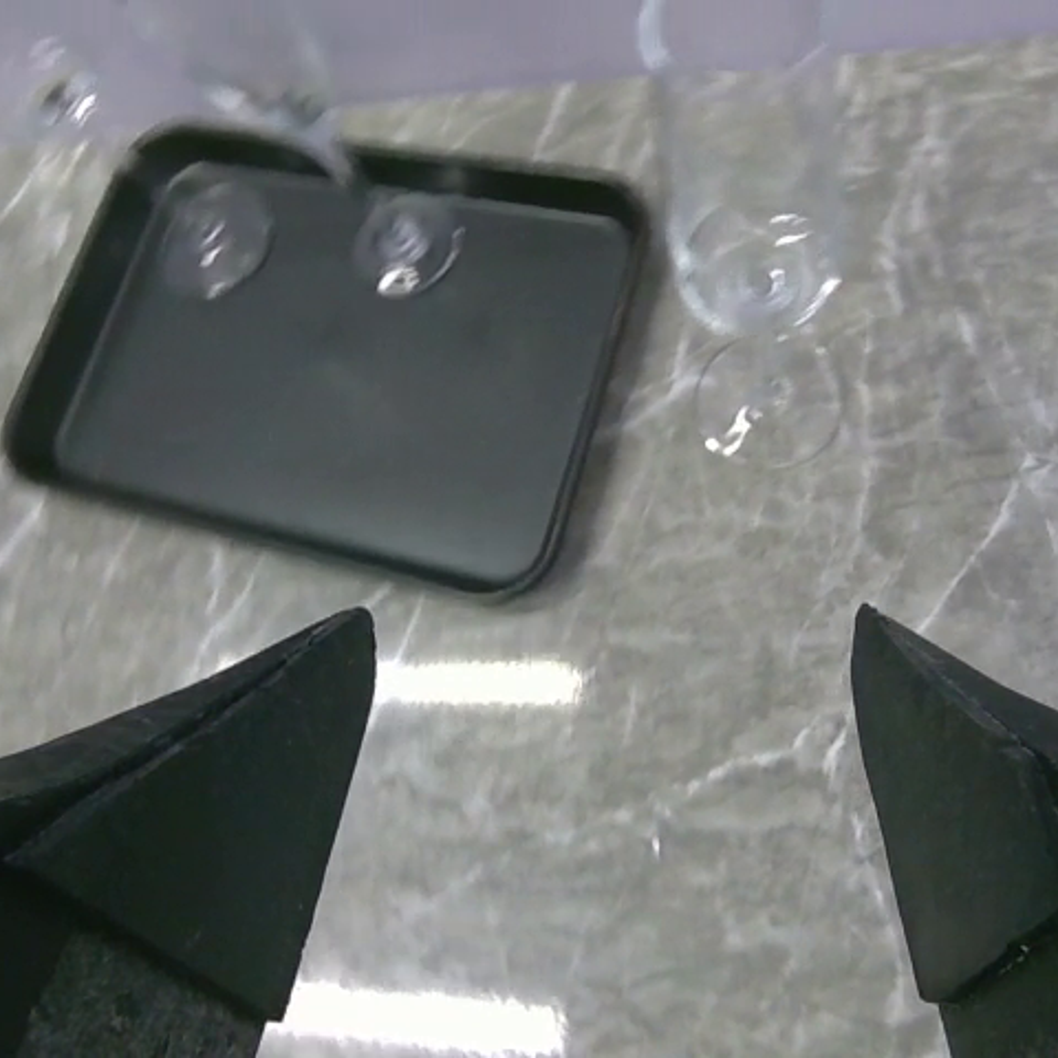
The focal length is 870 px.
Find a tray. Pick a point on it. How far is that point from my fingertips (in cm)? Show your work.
Where the fingertips would meet: pixel (607, 632), depth: about 14.9 cm
Tray: pixel (309, 413), depth: about 48.4 cm
Ahead = object depth - fingertip depth = 48.4 - 14.9 = 33.5 cm
Right of the fingertips: about -17.9 cm
Down from the fingertips: about -8.1 cm
Straight-line distance = sqrt(ahead^2 + right^2 + down^2) = sqrt(33.5^2 + (-17.9)^2 + (-8.1)^2) = 38.8 cm
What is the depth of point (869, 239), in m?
0.452
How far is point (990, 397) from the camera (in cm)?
42.0
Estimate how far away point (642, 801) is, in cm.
40.1
